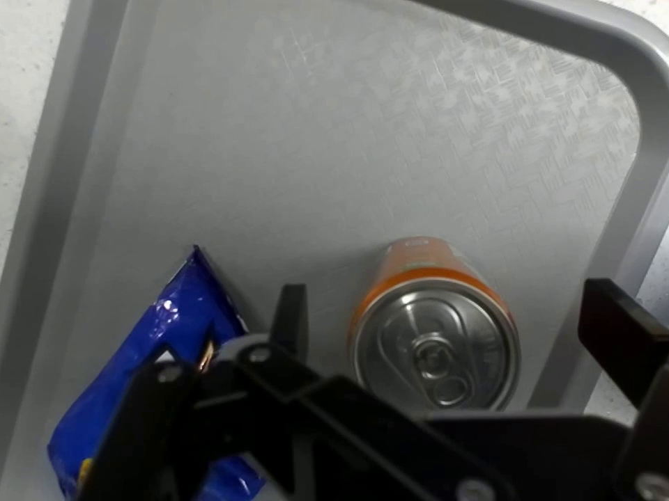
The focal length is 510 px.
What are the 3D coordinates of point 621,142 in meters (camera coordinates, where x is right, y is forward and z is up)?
(0.138, 0.240, 0.052)

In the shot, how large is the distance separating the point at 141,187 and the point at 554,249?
8.56 inches

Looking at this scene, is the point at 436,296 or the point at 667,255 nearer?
the point at 436,296

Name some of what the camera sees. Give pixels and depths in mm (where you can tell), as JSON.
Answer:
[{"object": "grey tray", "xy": [352, 154], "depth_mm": 258}, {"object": "orange can", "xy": [435, 334], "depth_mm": 160}, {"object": "blue bag", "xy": [121, 390]}]

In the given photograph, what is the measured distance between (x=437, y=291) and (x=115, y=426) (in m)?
0.10

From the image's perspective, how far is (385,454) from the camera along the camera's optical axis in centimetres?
7.6

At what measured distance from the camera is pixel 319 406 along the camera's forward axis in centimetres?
8.9

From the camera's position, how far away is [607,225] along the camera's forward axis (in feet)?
0.81

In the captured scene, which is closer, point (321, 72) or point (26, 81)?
point (321, 72)

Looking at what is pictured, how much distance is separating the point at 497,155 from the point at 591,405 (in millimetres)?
139

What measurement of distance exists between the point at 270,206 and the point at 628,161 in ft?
0.58

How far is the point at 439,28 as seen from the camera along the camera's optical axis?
24.4 cm

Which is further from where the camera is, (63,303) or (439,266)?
(63,303)

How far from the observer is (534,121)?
244 millimetres

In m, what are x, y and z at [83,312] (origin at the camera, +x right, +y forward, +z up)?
(-0.141, 0.291, -0.035)

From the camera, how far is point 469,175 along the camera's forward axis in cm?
25.2

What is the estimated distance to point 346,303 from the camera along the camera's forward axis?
0.27 meters

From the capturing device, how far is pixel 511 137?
24.6 centimetres
